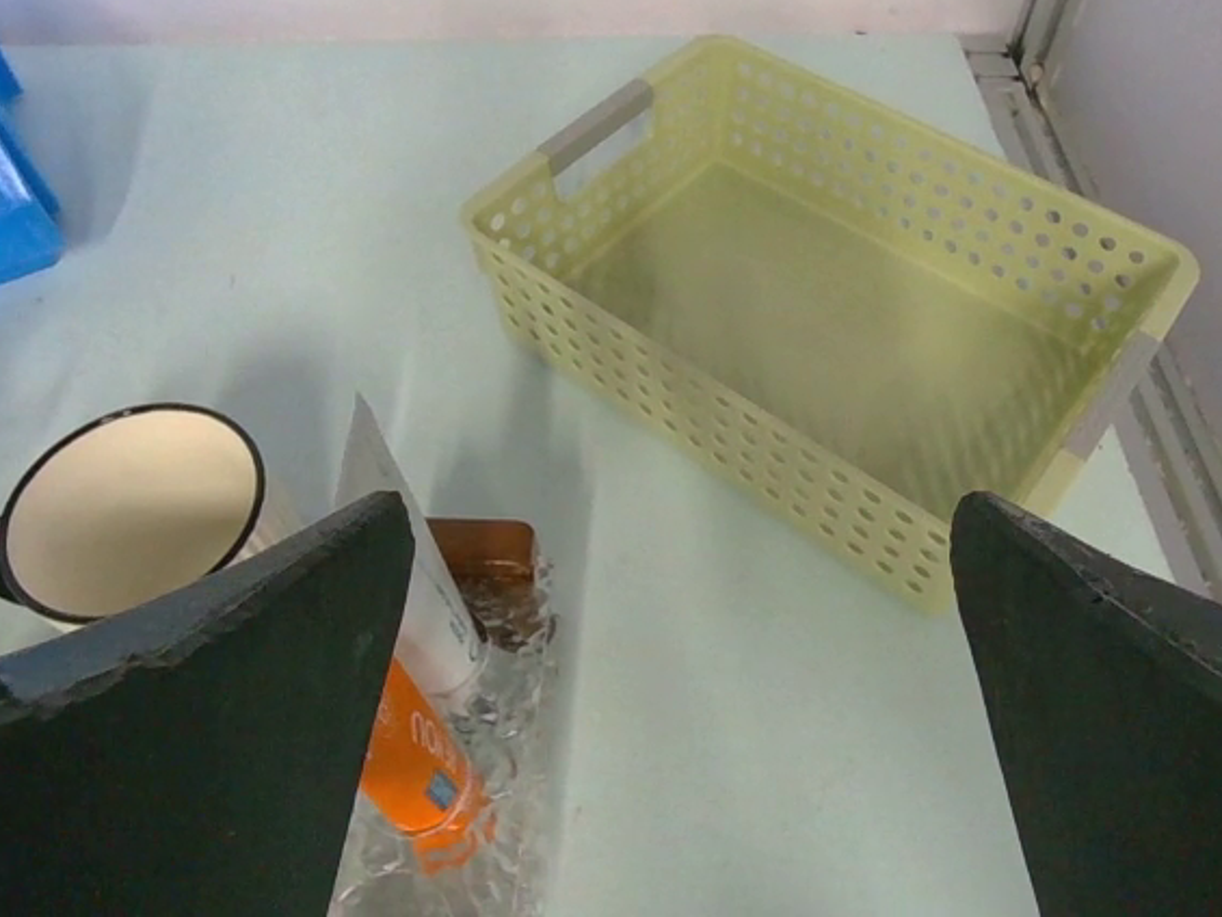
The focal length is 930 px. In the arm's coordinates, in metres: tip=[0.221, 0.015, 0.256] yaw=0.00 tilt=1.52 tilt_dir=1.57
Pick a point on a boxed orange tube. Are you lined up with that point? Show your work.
Boxed orange tube: at (416, 755)
Spot straight below the gripper: (687, 839)
Gap right in the picture: about -0.075 m
Gap up in the picture: about -0.001 m
Picture right, in the arm's axes = (cos(yaw), sin(yaw)) = (cos(0.00), sin(0.00)) = (1.000, 0.000)
Picture up, in the arm's axes = (-sin(yaw), cos(yaw)) = (0.000, 1.000)
Move = gap right * picture right + gap up * picture up = -0.075 * (1.000, 0.000) + (-0.001) * (0.000, 1.000) = (-0.075, -0.001) m
New position = tip + move = (0.221, 0.015) + (-0.075, -0.001) = (0.146, 0.014) m
Distance to move = sqrt((-0.075)^2 + (-0.001)^2) = 0.075 m
Lined up (within 0.02 m)? 0.075 >= 0.02, so no
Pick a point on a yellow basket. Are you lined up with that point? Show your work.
Yellow basket: at (708, 409)
Spot straight below the gripper: (687, 839)
Gap right in the picture: about 0.010 m
Gap up in the picture: about 0.160 m
Picture right, in the arm's axes = (cos(yaw), sin(yaw)) = (cos(0.00), sin(0.00)) = (1.000, 0.000)
Picture up, in the arm's axes = (-sin(yaw), cos(yaw)) = (0.000, 1.000)
Move = gap right * picture right + gap up * picture up = 0.010 * (1.000, 0.000) + 0.160 * (0.000, 1.000) = (0.010, 0.160) m
New position = tip + move = (0.221, 0.015) + (0.010, 0.160) = (0.231, 0.175) m
Distance to move = sqrt(0.010^2 + 0.160^2) = 0.160 m
Lined up (within 0.02 m)? 0.160 >= 0.02, so no
